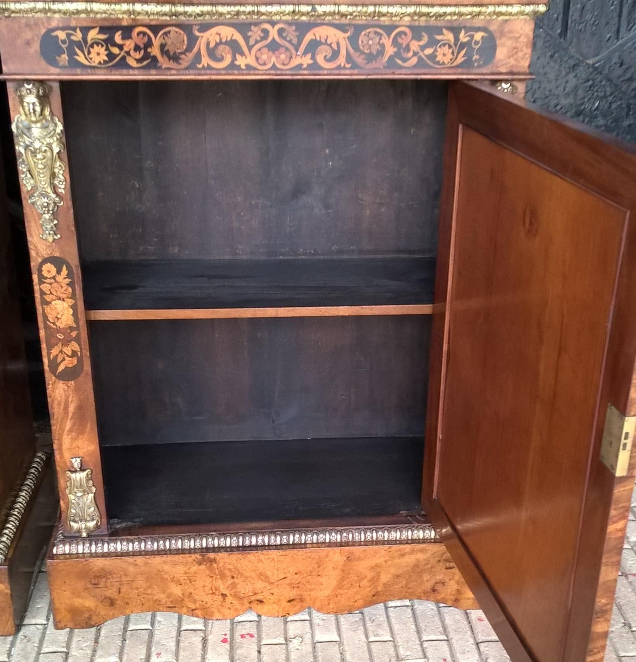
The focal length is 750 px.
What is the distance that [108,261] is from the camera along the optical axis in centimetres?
172

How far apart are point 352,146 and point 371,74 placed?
482 mm

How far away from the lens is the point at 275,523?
5.12 feet

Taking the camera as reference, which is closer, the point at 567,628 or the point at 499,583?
the point at 567,628

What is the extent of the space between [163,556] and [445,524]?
57cm

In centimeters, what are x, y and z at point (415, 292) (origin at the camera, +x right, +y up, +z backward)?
(20, 8, -152)

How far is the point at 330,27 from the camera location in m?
1.19

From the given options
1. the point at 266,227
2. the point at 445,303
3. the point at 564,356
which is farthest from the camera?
the point at 266,227

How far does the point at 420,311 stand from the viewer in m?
1.45

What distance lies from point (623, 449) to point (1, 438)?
1.25 m

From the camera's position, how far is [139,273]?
1641 mm

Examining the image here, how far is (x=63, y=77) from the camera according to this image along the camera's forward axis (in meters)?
1.18

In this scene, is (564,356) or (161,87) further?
(161,87)

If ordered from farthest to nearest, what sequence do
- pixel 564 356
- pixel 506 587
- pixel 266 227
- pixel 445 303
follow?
pixel 266 227, pixel 445 303, pixel 506 587, pixel 564 356

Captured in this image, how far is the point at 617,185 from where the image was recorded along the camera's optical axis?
2.58 feet

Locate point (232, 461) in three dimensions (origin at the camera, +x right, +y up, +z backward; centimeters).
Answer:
(-20, -31, -179)

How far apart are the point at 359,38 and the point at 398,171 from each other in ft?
1.80

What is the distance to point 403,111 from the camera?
1.68 m

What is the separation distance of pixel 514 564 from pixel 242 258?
95 cm

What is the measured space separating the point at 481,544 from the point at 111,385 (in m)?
1.01

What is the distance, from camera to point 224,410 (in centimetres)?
190

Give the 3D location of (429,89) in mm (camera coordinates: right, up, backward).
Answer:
(250, 539, -1670)

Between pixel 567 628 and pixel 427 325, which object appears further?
pixel 427 325
